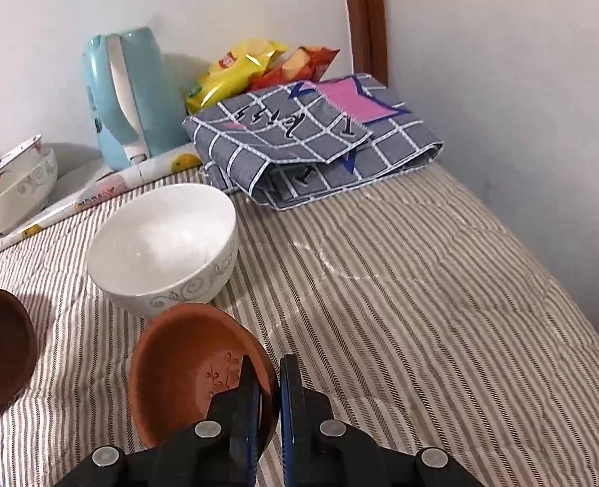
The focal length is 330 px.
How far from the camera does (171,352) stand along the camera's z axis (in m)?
0.119

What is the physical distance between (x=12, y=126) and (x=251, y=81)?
17.49 inches

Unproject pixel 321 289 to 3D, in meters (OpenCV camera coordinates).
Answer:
(0.017, 0.035, 0.254)

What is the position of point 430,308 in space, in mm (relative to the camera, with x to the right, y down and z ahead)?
(100, 47, 232)

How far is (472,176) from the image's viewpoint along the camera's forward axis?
471 millimetres

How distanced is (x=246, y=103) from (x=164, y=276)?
0.239 metres

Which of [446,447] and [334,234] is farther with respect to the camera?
[334,234]

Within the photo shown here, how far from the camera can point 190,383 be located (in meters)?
0.118

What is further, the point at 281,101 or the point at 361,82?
the point at 361,82

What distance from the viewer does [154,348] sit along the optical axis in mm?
116

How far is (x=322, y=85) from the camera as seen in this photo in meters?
0.396

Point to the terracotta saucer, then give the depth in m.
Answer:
(199,376), 0.118 m

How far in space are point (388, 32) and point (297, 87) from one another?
0.294 metres

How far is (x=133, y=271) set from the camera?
24.8 centimetres

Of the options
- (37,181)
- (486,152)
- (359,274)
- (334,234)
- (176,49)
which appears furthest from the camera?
(176,49)

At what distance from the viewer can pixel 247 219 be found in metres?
0.322

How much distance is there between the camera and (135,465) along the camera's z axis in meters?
0.057

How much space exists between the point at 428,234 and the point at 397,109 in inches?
7.47
